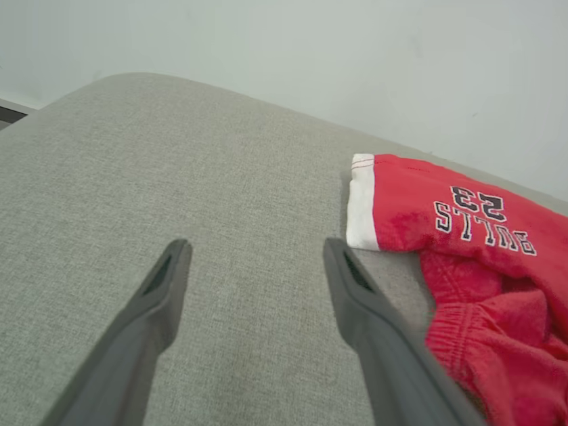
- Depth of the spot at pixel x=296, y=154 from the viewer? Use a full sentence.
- Looking through the camera, the spot at pixel x=296, y=154 is about 31.6 centimetres away.
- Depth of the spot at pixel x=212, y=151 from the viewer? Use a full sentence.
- Looking through the camera, the spot at pixel x=212, y=151 is about 28.3 centimetres away.
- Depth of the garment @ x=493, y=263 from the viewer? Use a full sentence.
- Looking through the camera, the garment @ x=493, y=263 is about 20.9 centimetres away.
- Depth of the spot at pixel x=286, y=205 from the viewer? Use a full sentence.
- Looking through the camera, the spot at pixel x=286, y=205 is about 25.2 centimetres away.
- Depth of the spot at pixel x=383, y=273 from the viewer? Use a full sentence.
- Looking through the camera, the spot at pixel x=383, y=273 is about 22.4 centimetres away.
